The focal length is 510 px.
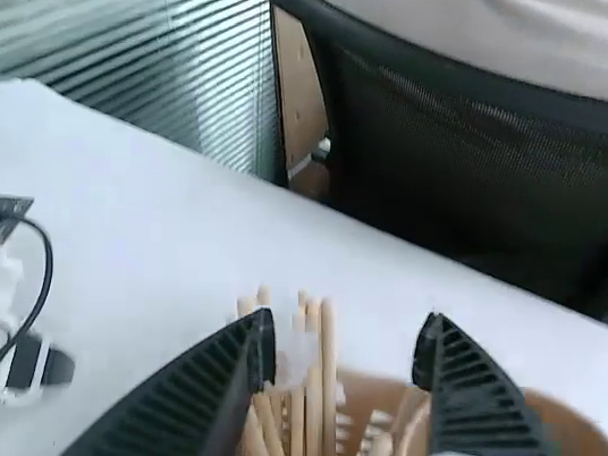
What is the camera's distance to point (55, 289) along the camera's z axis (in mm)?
418

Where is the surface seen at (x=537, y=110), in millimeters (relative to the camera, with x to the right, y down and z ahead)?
(186, -93, 413)

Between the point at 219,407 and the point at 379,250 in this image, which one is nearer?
the point at 219,407

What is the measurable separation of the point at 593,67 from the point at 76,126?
1.728 ft

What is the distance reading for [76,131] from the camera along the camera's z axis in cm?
58.4

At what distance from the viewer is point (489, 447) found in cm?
8.3

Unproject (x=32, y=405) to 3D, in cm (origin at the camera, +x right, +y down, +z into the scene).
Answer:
(-18.5, 12.1, 34.5)

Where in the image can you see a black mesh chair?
(471, 140)

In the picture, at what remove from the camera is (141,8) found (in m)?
0.902

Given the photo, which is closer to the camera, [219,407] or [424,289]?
[219,407]

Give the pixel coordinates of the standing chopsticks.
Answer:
[306,405]

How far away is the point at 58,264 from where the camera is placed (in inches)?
17.25

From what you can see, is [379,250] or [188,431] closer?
[188,431]

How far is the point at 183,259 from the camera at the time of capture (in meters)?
0.455

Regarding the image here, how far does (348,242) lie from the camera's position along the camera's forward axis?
48.7cm

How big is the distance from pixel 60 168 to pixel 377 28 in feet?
1.135

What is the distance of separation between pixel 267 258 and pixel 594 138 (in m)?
0.292

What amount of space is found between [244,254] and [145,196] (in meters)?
0.127

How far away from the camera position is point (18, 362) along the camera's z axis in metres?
0.270
